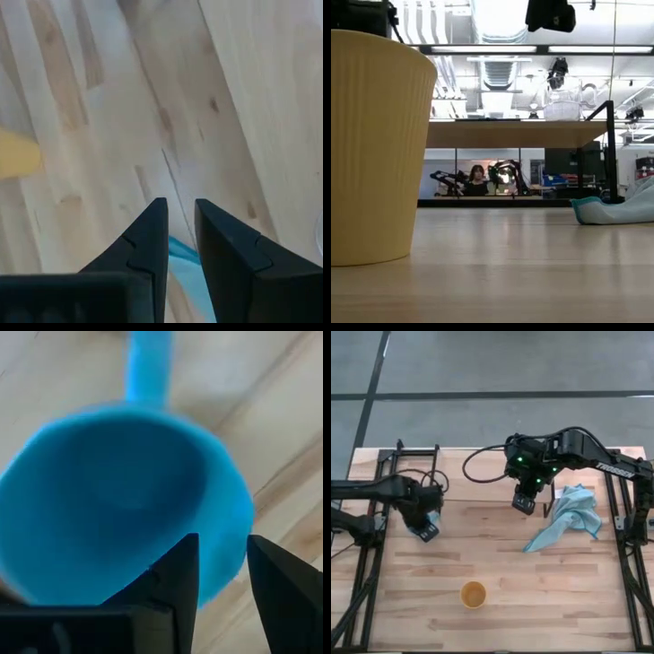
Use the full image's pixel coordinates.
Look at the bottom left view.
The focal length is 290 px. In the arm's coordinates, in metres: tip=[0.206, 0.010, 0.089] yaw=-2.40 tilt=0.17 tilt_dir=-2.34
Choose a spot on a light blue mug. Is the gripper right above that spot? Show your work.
Light blue mug: pixel (119, 501)
Where the gripper would land: (189, 477)
Error right in the picture ≈ -0.045 m
Error up in the picture ≈ -0.003 m
Picture right, in the arm's axes = (cos(yaw), sin(yaw)) = (cos(-2.40), sin(-2.40)) = (-0.737, -0.675)
Picture up, in the arm's axes = (-sin(yaw), cos(yaw)) = (0.675, -0.737)
Move = error right * picture right + error up * picture up = -0.045 * (-0.737, -0.675) + (-0.003) * (0.675, -0.737) = (0.031, 0.033) m
Goal = tip + move = (0.206, 0.010) + (0.031, 0.033) = (0.237, 0.043) m
Length of the move = sqrt(0.031^2 + 0.033^2) = 0.045 m
Lined up (within 0.02 m)? 0.045 >= 0.02, so no
